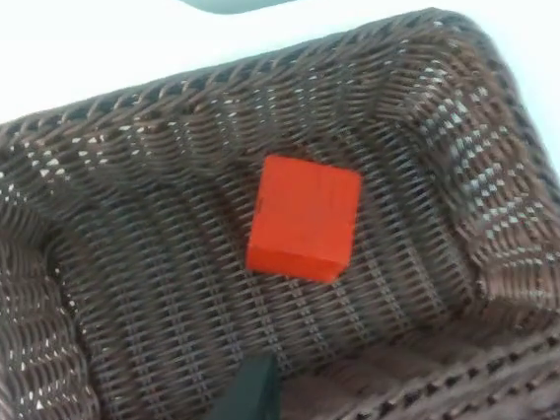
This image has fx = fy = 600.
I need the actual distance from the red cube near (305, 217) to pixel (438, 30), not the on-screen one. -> 128 mm
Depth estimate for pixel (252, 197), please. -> 349 mm
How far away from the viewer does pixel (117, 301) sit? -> 325 mm
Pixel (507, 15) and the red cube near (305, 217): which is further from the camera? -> pixel (507, 15)
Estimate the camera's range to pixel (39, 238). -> 320 mm
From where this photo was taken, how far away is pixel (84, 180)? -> 309 mm
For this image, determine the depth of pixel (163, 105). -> 295 mm
